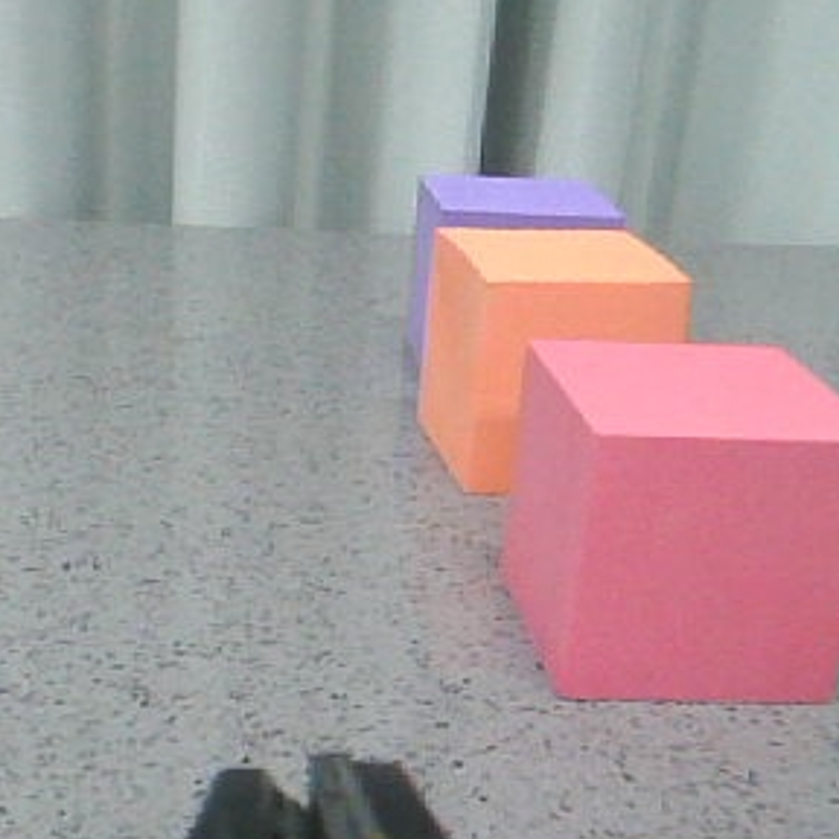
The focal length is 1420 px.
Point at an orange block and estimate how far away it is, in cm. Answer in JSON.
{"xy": [505, 286], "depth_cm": 37.9}
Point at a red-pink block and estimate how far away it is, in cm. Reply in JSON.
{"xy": [697, 485], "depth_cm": 28.4}
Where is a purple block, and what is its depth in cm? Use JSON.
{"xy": [453, 199], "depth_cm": 48.2}
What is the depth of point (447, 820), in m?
0.262
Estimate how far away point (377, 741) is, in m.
0.284
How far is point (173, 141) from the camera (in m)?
0.704
